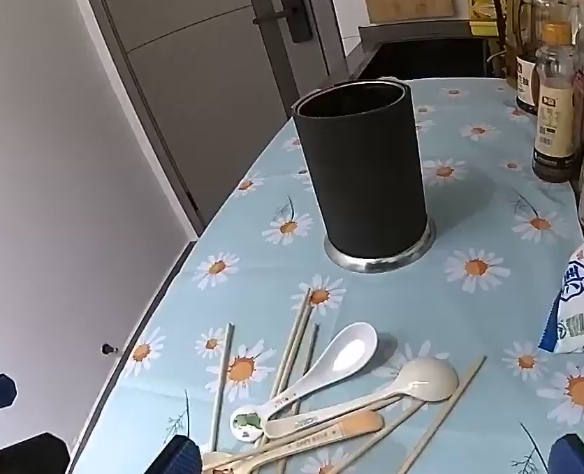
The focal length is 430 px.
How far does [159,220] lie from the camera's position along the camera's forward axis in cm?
198.4

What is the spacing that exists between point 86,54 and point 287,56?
2.772 ft

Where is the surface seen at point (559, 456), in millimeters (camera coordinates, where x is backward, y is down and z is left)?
(-84, 55, -68)

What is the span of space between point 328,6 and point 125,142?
1022 millimetres

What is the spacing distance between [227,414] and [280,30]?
4.380 feet

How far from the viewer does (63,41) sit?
1399 millimetres

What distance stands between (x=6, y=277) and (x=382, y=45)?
1403 mm

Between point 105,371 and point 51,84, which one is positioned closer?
point 51,84

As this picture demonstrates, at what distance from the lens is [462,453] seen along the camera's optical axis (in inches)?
9.97

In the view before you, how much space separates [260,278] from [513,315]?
0.264m

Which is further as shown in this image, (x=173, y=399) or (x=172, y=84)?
(x=172, y=84)

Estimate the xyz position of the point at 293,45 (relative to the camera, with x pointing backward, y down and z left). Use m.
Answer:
(-1.387, -0.669, 0.021)

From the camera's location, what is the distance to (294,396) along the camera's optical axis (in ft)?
1.077

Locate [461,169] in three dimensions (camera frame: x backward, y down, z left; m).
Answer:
(-0.526, -0.094, -0.215)

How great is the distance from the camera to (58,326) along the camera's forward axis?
143.8 cm

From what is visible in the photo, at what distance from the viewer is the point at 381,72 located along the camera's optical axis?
1.105 metres

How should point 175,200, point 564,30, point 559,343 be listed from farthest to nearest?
1. point 175,200
2. point 564,30
3. point 559,343

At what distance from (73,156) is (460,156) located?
1.478 meters

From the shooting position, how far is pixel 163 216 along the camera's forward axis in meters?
2.012

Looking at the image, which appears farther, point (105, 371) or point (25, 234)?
point (105, 371)

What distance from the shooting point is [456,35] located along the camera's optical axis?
1.104 m

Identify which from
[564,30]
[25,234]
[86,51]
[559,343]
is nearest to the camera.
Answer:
[559,343]

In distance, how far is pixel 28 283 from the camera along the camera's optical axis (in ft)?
4.364
